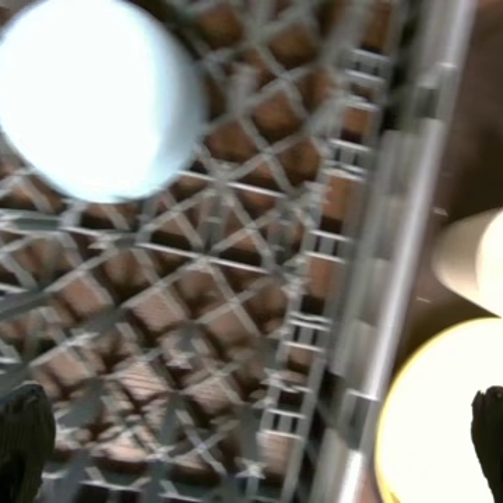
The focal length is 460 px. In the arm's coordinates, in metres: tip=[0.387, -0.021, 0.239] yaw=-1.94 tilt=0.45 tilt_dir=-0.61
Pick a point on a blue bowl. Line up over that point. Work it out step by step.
Blue bowl: at (97, 98)
Spot straight below the gripper: (219, 292)
Error right in the image ≈ -0.066 m
Error up in the image ≈ 0.111 m
Image right, in the arm's axes = (cos(yaw), sin(yaw)) = (cos(-1.94), sin(-1.94)) = (-0.361, -0.933)
Image up, in the arm's axes = (-sin(yaw), cos(yaw)) = (0.933, -0.361)
Move = error right · image right + error up · image up = -0.066 · (-0.361, -0.933) + 0.111 · (0.933, -0.361) = (0.127, 0.022) m
Target = tip + move = (0.387, -0.021) + (0.127, 0.022) = (0.514, 0.001) m
Length of the move = √(0.127² + 0.022²) = 0.129 m
Lined up already (within 0.02 m)? 0.129 ≥ 0.02, so no
